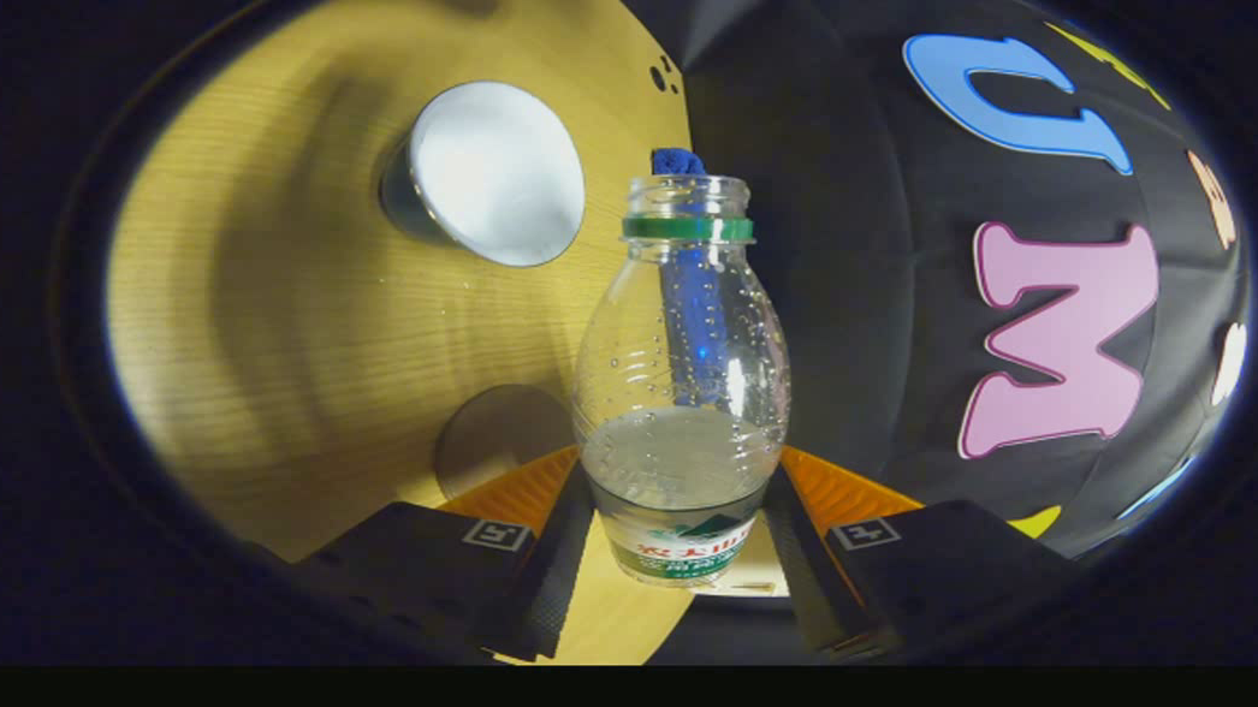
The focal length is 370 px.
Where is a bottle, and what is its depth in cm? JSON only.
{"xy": [683, 350], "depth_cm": 9.1}
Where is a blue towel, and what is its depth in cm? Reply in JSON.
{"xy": [689, 284], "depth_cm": 9.2}
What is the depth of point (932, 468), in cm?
36.2
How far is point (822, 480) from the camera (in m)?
0.105
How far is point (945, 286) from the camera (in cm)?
34.5
